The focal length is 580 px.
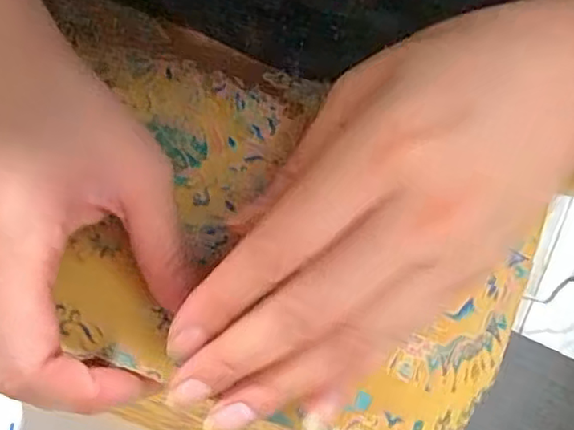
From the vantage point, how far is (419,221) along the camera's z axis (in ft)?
0.557

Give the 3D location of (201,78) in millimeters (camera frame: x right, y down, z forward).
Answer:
(-39, -60, 268)

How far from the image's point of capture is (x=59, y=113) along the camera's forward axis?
0.183 meters

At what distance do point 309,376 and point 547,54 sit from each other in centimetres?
11.8

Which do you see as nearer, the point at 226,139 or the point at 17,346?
the point at 17,346

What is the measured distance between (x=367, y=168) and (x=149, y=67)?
14.0cm

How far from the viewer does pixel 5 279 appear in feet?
0.517

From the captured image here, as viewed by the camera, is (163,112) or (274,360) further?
(163,112)

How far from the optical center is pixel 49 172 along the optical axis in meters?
0.173

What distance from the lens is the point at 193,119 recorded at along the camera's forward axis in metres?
0.257

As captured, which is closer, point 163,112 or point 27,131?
point 27,131

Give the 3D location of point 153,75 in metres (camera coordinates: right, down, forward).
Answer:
(-0.060, -0.061, 0.265)

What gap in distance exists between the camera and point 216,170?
0.248 metres

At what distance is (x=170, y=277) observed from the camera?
204mm

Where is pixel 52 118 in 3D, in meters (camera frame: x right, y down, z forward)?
(-0.074, -0.030, 0.181)

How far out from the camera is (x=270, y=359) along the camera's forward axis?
0.174m

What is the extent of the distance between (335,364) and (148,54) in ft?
0.553

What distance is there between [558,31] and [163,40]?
0.156 metres

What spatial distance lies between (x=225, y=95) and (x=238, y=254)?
0.367 feet

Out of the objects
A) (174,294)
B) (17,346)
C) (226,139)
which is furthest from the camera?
(226,139)

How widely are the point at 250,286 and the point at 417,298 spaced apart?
0.162 ft

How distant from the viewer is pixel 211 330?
176 mm

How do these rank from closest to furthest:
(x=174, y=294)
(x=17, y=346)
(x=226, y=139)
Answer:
1. (x=17, y=346)
2. (x=174, y=294)
3. (x=226, y=139)
